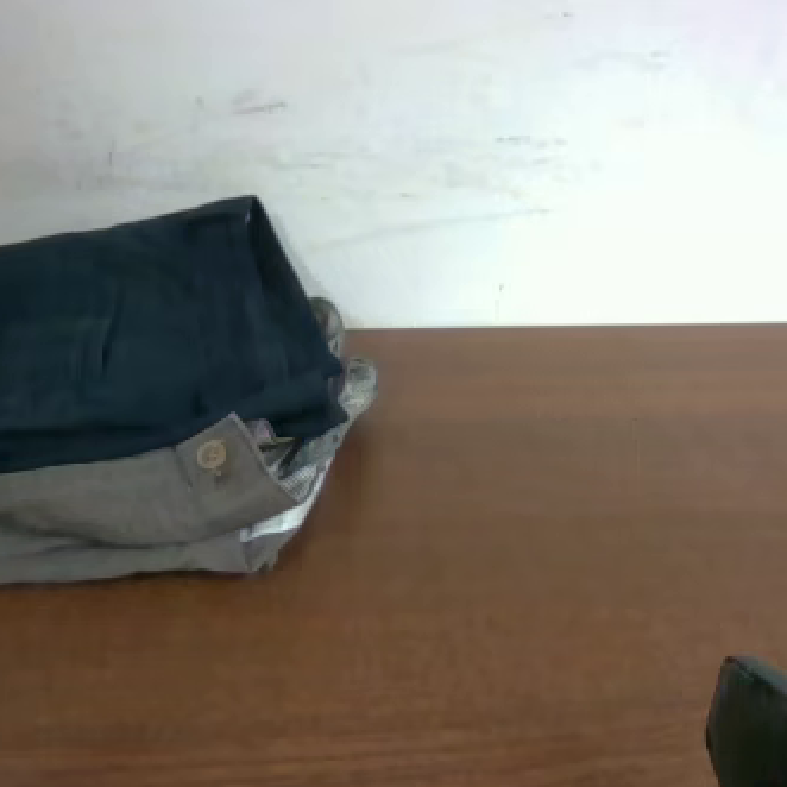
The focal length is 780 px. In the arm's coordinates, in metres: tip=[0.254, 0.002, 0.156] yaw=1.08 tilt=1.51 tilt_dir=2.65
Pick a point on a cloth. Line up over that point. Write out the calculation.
Cloth: pixel (89, 341)
Where the gripper would land: below the picture
Error right in the picture ≈ -0.147 m
Error up in the picture ≈ 0.340 m
Picture right, in the arm's axes = (cos(yaw), sin(yaw)) = (cos(1.08), sin(1.08)) = (0.471, 0.882)
Picture up, in the arm's axes = (-sin(yaw), cos(yaw)) = (-0.882, 0.471)
Move = error right × picture right + error up × picture up = -0.147 × (0.471, 0.882) + 0.340 × (-0.882, 0.471) = (-0.369, 0.030) m
Goal = tip + move = (0.254, 0.002) + (-0.369, 0.030) = (-0.115, 0.032) m
Length of the move = √((-0.369)² + 0.030²) = 0.370 m
Lined up to begin with (within 0.02 m)? 0.370 ≥ 0.02, so no
